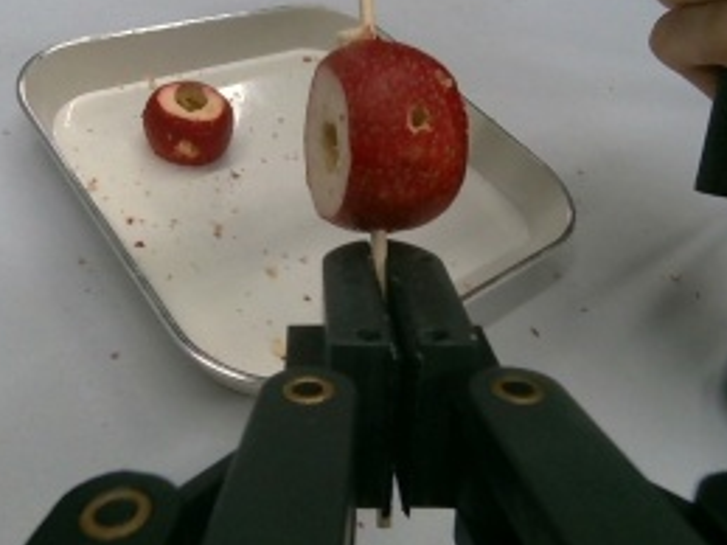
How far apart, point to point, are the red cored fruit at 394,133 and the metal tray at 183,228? roughly 0.108 metres
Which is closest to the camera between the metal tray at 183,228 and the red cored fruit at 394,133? the red cored fruit
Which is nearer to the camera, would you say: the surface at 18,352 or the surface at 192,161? the surface at 18,352
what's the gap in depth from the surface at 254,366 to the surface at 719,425 roughly 0.036 metres
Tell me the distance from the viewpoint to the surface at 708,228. roughly 0.262 metres
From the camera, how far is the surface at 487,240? roughly 0.216 metres
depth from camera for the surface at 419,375 roughly 0.078 metres
